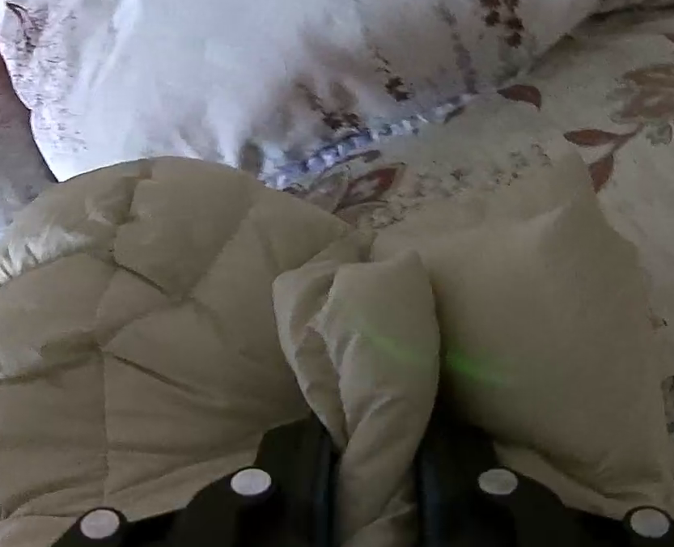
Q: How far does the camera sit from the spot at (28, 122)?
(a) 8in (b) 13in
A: b
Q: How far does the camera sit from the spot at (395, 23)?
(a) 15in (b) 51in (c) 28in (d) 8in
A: d
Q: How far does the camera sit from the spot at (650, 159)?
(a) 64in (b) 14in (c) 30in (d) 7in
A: d
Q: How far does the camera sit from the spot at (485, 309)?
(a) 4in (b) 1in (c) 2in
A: a
